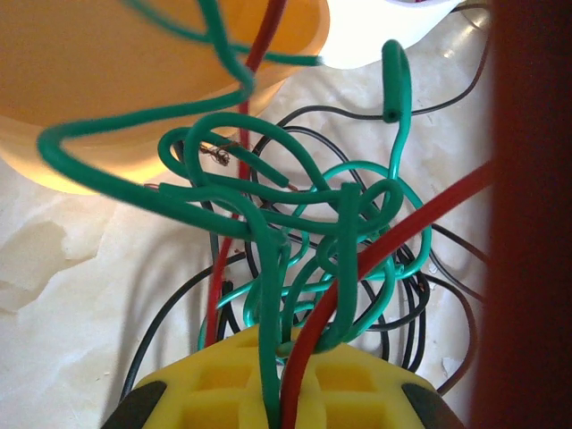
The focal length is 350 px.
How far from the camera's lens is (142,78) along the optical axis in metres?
0.186

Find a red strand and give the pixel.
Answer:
[332,304]

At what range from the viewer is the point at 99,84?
0.176 metres

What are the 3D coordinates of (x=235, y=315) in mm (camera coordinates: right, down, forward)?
(-20, 45, 161)

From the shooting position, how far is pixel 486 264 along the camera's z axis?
0.770ft

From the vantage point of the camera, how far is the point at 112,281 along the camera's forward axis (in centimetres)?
15.0

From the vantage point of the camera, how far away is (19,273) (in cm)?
13.8

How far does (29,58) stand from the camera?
0.168 metres

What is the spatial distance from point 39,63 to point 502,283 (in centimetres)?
29.5

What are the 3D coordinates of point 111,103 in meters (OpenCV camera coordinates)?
(-0.085, -0.057, 0.175)

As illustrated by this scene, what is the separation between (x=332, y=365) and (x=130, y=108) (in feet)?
0.531

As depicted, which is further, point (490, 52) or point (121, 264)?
point (490, 52)

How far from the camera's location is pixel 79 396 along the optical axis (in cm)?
13.1

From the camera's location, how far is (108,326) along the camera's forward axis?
0.143m

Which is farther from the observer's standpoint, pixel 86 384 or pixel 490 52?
pixel 490 52

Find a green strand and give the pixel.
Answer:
(266,295)

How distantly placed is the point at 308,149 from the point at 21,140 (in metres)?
0.150

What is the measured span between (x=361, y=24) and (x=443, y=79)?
0.429 ft

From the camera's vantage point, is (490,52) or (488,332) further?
(490,52)
